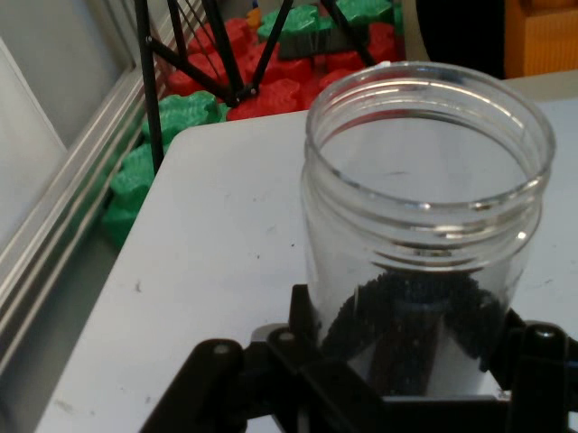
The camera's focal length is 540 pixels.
Prompt: What distance separates the point at (x=219, y=173) from the camera? Use m. Digits only.
Response: 0.678

Prompt: From where the camera stands, is the point at (x=279, y=200) or the point at (x=25, y=178) closer?
Response: point at (x=279, y=200)

Prompt: Of the two, the point at (x=206, y=288) and the point at (x=104, y=36), which is closest to the camera?
Response: point at (x=206, y=288)

Prompt: Measure the straight-line distance from the point at (x=279, y=200) to the point at (x=219, y=173). Use m. Digits only.
Response: 0.108

Prompt: Which one is deeper in the image, the point at (x=288, y=237) or the point at (x=99, y=41)?
Response: point at (x=99, y=41)

